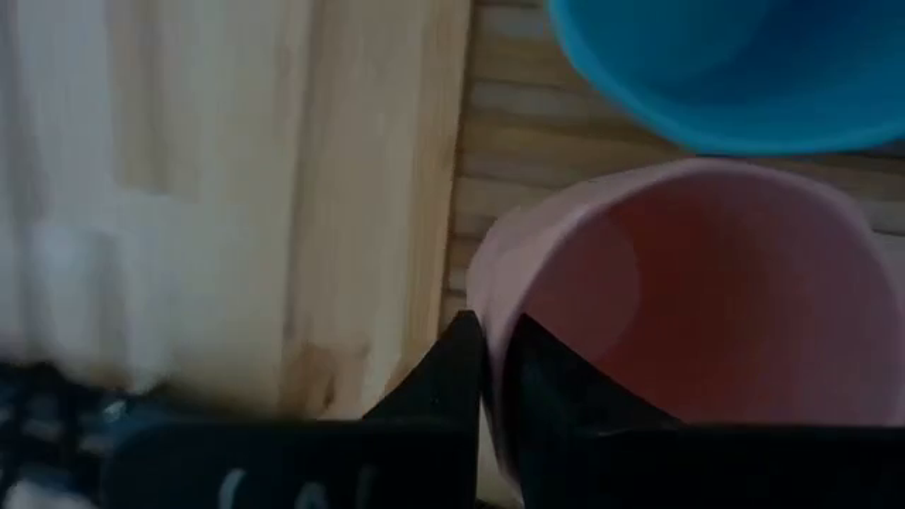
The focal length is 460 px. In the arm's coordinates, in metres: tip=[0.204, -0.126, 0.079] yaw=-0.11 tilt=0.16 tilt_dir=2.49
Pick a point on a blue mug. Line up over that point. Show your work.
Blue mug: pixel (721, 71)
Spot straight below the gripper: (508, 248)
Gap right in the image ≈ 0.072 m
Gap up in the image ≈ 0.068 m
Image right, in the arm's axes = (cos(yaw), sin(yaw)) = (cos(-0.11), sin(-0.11)) = (0.994, -0.110)
Image up, in the arm's axes = (-sin(yaw), cos(yaw)) = (0.110, 0.994)
Move = gap right × image right + gap up × image up = 0.072 × (0.994, -0.110) + 0.068 × (0.110, 0.994) = (0.079, 0.060) m
Goal = tip + move = (0.204, -0.126) + (0.079, 0.060) = (0.283, -0.066) m
Distance to move = √(0.079² + 0.060²) = 0.099 m
Lined up already (within 0.02 m)? 0.099 ≥ 0.02, so no
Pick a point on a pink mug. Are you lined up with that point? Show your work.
Pink mug: pixel (679, 296)
Spot straight below the gripper: (508, 248)
Gap right in the image ≈ 0.059 m
Gap up in the image ≈ -0.005 m
Image right, in the arm's axes = (cos(yaw), sin(yaw)) = (cos(-0.11), sin(-0.11)) = (0.994, -0.110)
Image up, in the arm's axes = (-sin(yaw), cos(yaw)) = (0.110, 0.994)
Move = gap right × image right + gap up × image up = 0.059 × (0.994, -0.110) + (-0.005) × (0.110, 0.994) = (0.058, -0.011) m
Goal = tip + move = (0.204, -0.126) + (0.058, -0.011) = (0.262, -0.137) m
Distance to move = √(0.058² + (-0.011)²) = 0.059 m
Lined up (within 0.02 m)? 0.059 ≥ 0.02, so no
